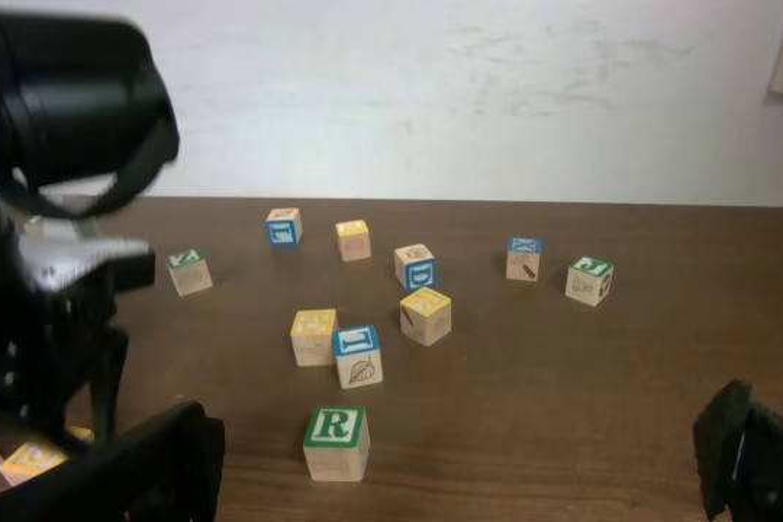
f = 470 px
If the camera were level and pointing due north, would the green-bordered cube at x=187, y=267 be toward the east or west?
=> West
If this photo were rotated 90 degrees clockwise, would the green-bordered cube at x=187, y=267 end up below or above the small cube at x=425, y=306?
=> Above
